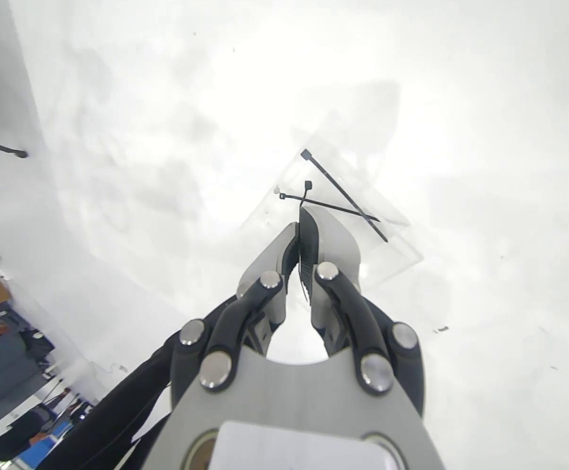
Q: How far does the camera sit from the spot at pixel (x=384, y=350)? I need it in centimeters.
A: 6.4
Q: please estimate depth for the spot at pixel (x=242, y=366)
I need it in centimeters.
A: 6.4
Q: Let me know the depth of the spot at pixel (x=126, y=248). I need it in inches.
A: 11.9
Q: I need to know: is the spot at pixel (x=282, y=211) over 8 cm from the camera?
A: Yes.
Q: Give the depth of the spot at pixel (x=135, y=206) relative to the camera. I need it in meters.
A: 0.257
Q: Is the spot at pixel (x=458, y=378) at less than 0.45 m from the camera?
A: Yes.
